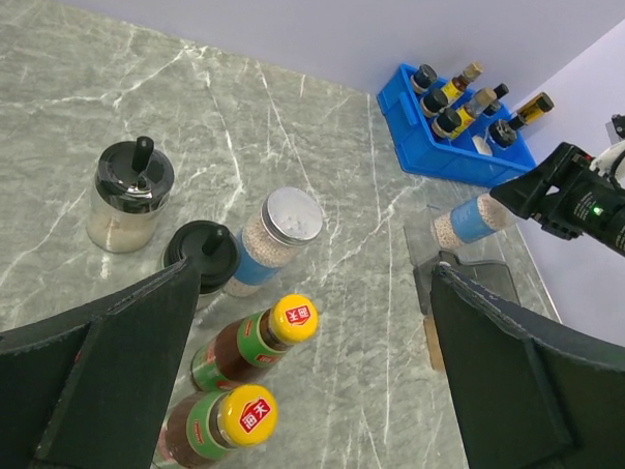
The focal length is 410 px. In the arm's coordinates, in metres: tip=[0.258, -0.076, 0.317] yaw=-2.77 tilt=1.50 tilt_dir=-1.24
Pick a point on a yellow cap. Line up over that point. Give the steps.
Yellow cap: at (249, 409)
Where the gripper would land: (148, 406)
Gap right in the picture ≈ 0.026 m
Gap up in the picture ≈ -0.027 m
Picture right, in the arm's axes = (cos(yaw), sin(yaw)) = (cos(-2.77), sin(-2.77)) = (-0.932, -0.363)
Picture up, in the arm's axes = (-sin(yaw), cos(yaw)) = (0.363, -0.932)
Move = gap right × picture right + gap up × picture up = 0.026 × (-0.932, -0.363) + (-0.027) × (0.363, -0.932) = (-0.034, 0.016) m
Target = tip + move = (0.258, -0.076) + (-0.034, 0.016) = (0.224, -0.060) m
Distance to move = √((-0.034)² + 0.016²) = 0.038 m
Lined up already (within 0.02 m)? 0.038 ≥ 0.02, so no
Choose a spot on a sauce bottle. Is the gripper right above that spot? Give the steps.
Sauce bottle: at (251, 344)
Where the gripper would land: (148, 406)
Gap right in the picture ≈ 0.040 m
Gap up in the picture ≈ 0.025 m
Picture right, in the arm's axes = (cos(yaw), sin(yaw)) = (cos(-2.77), sin(-2.77)) = (-0.932, -0.363)
Picture up, in the arm's axes = (-sin(yaw), cos(yaw)) = (0.363, -0.932)
Move = gap right × picture right + gap up × picture up = 0.040 × (-0.932, -0.363) + 0.025 × (0.363, -0.932) = (-0.028, -0.038) m
Target = tip + move = (0.258, -0.076) + (-0.028, -0.038) = (0.230, -0.114) m
Distance to move = √((-0.028)² + (-0.038)²) = 0.047 m
Lined up (within 0.02 m)? 0.047 ≥ 0.02, so no
